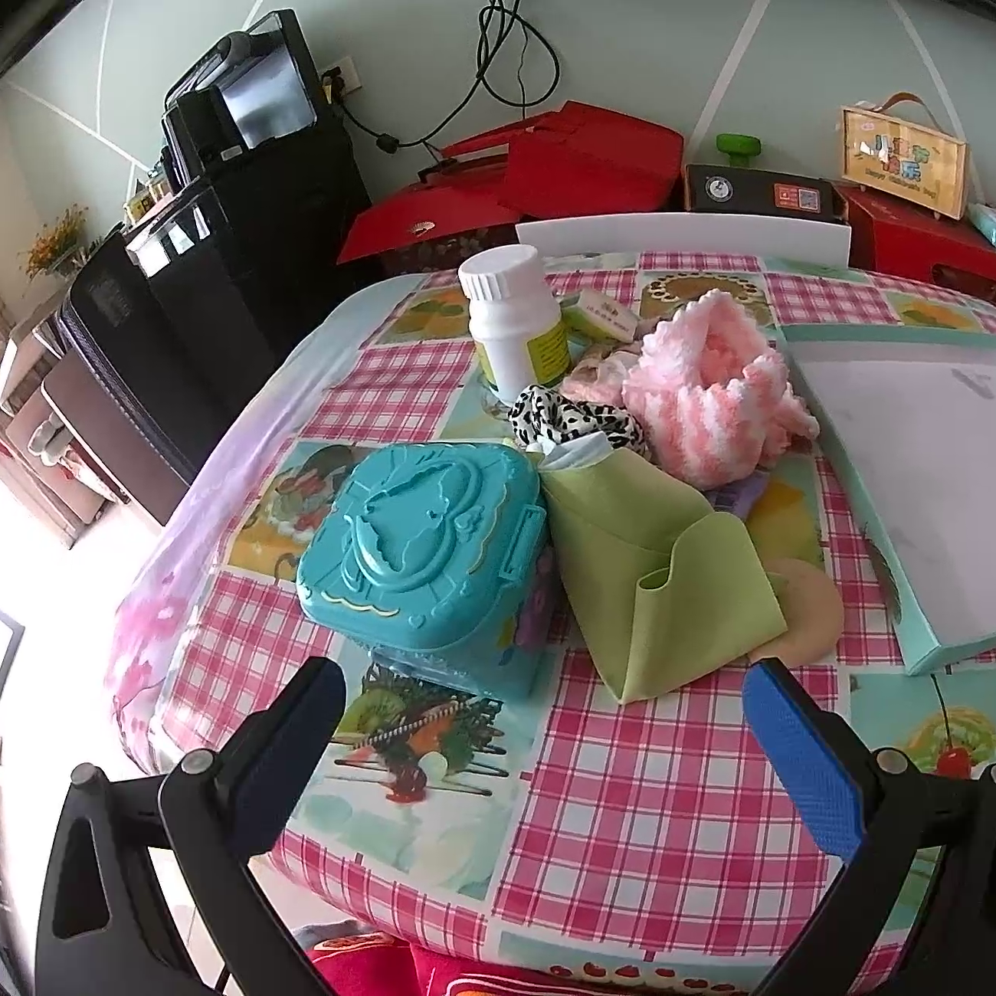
With the gripper opened to 12 centimetres, will the green cloth at <664, 579> fit between the fingers? (yes/no)
Yes
At what distance from the camera does the green cloth at <664, 579> appear, in cm? Answer in a sentence.
Looking through the camera, the green cloth at <664, 579> is about 16.0 centimetres away.
If I'm looking through this camera, how far away is the pink fluffy cloth at <711, 395>, in cm? Answer in a sentence.
In camera coordinates, the pink fluffy cloth at <711, 395> has a depth of 17.7 centimetres.
I'd like to know the distance between the pink fluffy cloth at <711, 395> and the green cloth at <664, 579>. Measure in cm. Answer in a sentence.
The real-world distance between the pink fluffy cloth at <711, 395> and the green cloth at <664, 579> is approximately 7.8 centimetres.
